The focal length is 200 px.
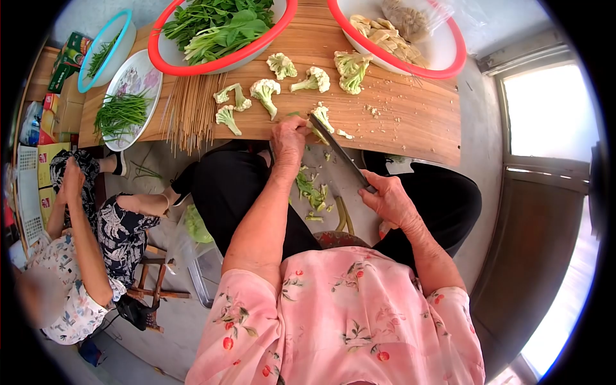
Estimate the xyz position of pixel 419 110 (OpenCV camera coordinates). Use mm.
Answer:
(302, -212, 419)

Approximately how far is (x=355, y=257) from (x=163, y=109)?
609 millimetres

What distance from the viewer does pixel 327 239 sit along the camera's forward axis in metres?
0.483

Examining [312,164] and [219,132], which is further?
[312,164]

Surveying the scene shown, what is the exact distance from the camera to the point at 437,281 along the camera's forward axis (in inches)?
10.46

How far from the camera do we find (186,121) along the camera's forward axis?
41.6cm

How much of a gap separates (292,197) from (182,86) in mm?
546

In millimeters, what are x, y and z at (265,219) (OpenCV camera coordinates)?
(-60, 44, 302)

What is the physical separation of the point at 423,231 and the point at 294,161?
10.25 inches

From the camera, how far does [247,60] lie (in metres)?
0.382

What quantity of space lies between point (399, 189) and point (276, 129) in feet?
0.807

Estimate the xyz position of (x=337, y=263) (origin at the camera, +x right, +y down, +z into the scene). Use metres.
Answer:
(0.056, 0.120, 0.314)

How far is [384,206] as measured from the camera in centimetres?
31.0

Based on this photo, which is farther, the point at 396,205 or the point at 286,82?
the point at 286,82

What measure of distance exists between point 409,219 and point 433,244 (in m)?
0.072

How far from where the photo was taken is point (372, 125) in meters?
0.427

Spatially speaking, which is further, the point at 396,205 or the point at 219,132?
the point at 219,132

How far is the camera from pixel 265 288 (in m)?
0.233

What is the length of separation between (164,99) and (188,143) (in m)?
0.187

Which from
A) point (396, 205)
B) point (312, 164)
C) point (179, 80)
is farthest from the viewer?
point (312, 164)

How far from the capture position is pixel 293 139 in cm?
35.6

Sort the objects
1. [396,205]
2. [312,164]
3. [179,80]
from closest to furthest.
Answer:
[396,205] < [179,80] < [312,164]

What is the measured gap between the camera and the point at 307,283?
0.260m
